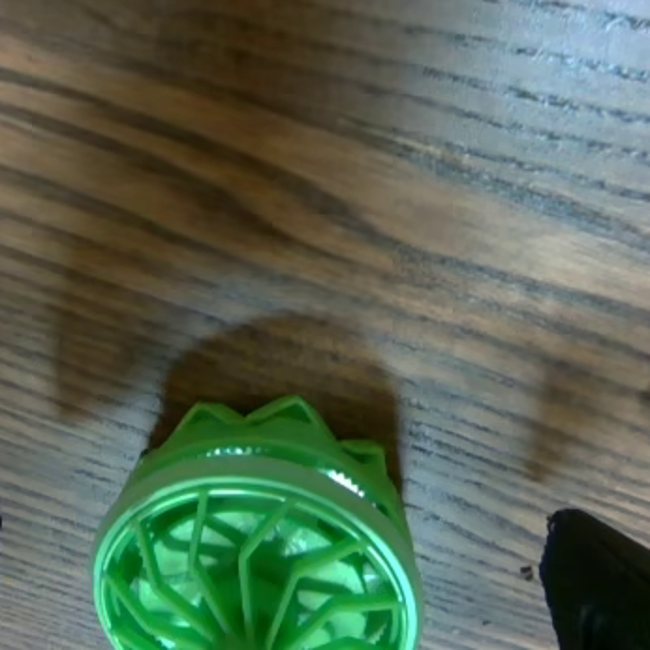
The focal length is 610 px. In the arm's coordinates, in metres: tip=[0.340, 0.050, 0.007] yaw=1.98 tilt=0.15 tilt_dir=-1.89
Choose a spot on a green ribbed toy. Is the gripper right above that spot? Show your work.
Green ribbed toy: at (254, 558)
Where the gripper would land: (268, 529)
Offset right in the image ≈ -0.001 m
Offset up in the image ≈ 0.001 m
Image right, in the arm's axes = (cos(yaw), sin(yaw)) = (cos(1.98), sin(1.98)) = (-0.398, 0.917)
Image up, in the arm's axes = (-sin(yaw), cos(yaw)) = (-0.917, -0.398)
Move = offset right × image right + offset up × image up = -0.001 × (-0.398, 0.917) + 0.001 × (-0.917, -0.398) = (-0.001, -0.001) m
Target = tip + move = (0.340, 0.050) + (-0.001, -0.001) = (0.339, 0.049) m
Distance to move = √((-0.001)² + (-0.001)²) = 0.001 m
Lined up (within 0.02 m)? 0.001 < 0.02, so yes
